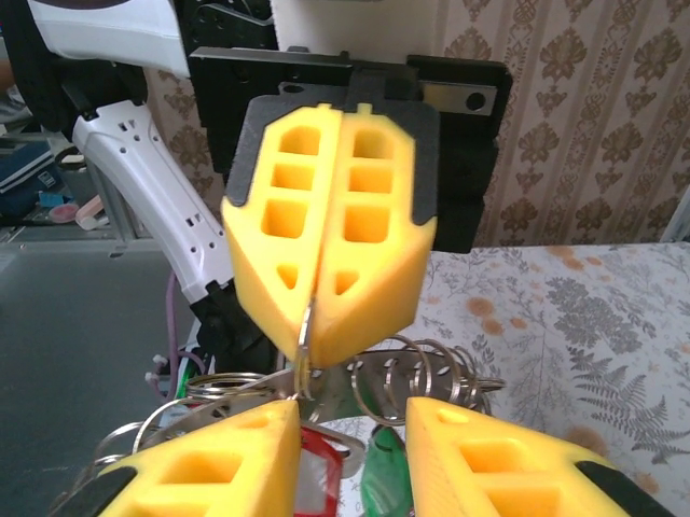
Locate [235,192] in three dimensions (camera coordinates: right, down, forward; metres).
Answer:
(-0.027, -0.016, 0.101)

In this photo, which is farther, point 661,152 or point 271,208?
point 661,152

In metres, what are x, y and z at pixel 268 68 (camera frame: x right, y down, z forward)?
(-0.024, -0.058, 0.129)

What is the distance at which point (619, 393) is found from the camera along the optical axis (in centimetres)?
48.4

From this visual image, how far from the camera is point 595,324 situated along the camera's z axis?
1.883 ft

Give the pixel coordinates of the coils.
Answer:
(431,365)

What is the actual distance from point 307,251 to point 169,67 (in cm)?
25.7

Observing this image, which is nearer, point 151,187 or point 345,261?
point 345,261

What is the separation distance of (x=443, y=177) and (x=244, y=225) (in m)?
0.08

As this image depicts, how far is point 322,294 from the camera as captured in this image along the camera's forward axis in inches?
3.49

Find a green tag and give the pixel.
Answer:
(383, 479)

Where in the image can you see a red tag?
[325, 474]

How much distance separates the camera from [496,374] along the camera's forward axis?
20.02 inches

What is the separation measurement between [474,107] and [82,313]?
62.7 cm

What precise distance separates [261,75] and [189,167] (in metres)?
0.60

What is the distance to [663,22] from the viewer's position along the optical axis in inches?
23.29

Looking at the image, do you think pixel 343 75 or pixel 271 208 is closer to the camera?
pixel 271 208

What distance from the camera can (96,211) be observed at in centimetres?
76.5

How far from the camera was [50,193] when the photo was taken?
83.2 cm

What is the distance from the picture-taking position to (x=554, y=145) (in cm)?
69.6
